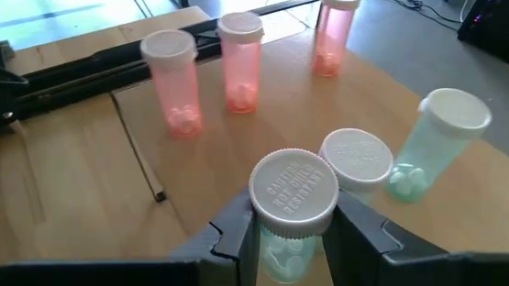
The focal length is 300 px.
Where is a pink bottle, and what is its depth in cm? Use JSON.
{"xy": [240, 28], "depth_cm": 16.7}
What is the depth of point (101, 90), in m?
0.43
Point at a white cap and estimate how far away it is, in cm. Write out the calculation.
Location: (293, 180)
Edges: (293, 148), (293, 237)
Apparent size = 237 − 148 = 89 px
Physical size ≈ 2.8 cm
Depth = focal length × physical size / apparent size = 300 × 2.8 / 89 = 9.4 cm
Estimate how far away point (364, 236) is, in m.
0.07
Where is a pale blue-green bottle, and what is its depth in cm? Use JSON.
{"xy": [456, 116], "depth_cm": 12.5}
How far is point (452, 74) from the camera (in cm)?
196.1
